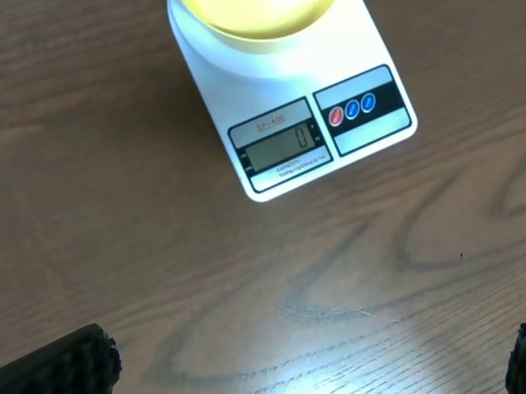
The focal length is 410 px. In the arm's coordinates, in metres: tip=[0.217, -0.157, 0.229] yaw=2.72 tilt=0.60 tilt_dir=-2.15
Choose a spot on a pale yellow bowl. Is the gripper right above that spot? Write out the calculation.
Pale yellow bowl: at (256, 13)
Going straight down, the gripper lands at: (283, 293)
Gap right in the image ≈ -0.027 m
Gap up in the image ≈ 0.208 m
Image right, in the arm's axes = (cos(yaw), sin(yaw)) = (cos(2.72), sin(2.72)) = (-0.912, 0.409)
Image up, in the arm's axes = (-sin(yaw), cos(yaw)) = (-0.409, -0.912)
Move = gap right × image right + gap up × image up = -0.027 × (-0.912, 0.409) + 0.208 × (-0.409, -0.912) = (-0.060, -0.201) m
Target = tip + move = (0.217, -0.157) + (-0.060, -0.201) = (0.157, -0.358) m
Distance to move = √((-0.060)² + (-0.201)²) = 0.210 m
Lined up (within 0.02 m)? 0.210 ≥ 0.02, so no
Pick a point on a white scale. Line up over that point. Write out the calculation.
White scale: at (309, 107)
Going straight down, the gripper lands at: (283, 293)
Gap right in the image ≈ 0.017 m
Gap up in the image ≈ 0.146 m
Image right, in the arm's axes = (cos(yaw), sin(yaw)) = (cos(2.72), sin(2.72)) = (-0.912, 0.409)
Image up, in the arm's axes = (-sin(yaw), cos(yaw)) = (-0.409, -0.912)
Move = gap right × image right + gap up × image up = 0.017 × (-0.912, 0.409) + 0.146 × (-0.409, -0.912) = (-0.075, -0.126) m
Target = tip + move = (0.217, -0.157) + (-0.075, -0.126) = (0.142, -0.283) m
Distance to move = √((-0.075)² + (-0.126)²) = 0.147 m
Lined up already (within 0.02 m)? 0.147 ≥ 0.02, so no
